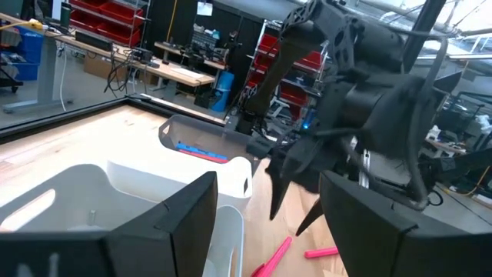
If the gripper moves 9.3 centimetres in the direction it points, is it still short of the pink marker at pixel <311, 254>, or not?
yep
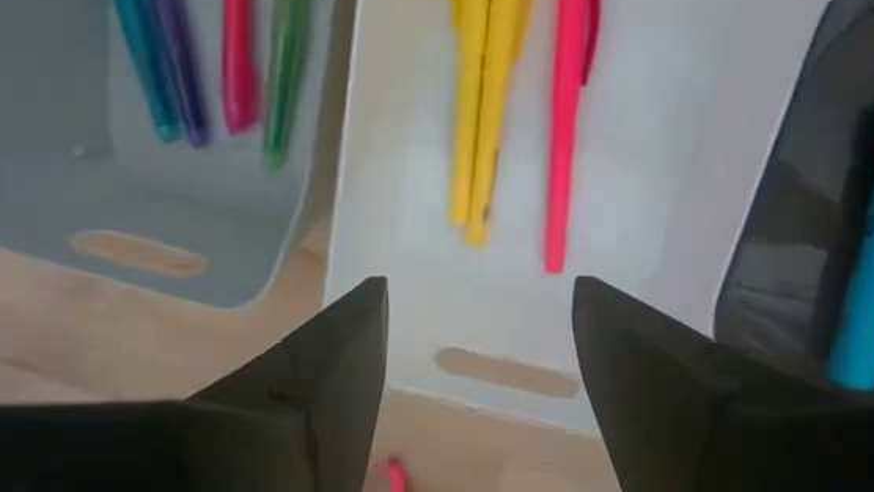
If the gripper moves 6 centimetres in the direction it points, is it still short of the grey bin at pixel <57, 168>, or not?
yep
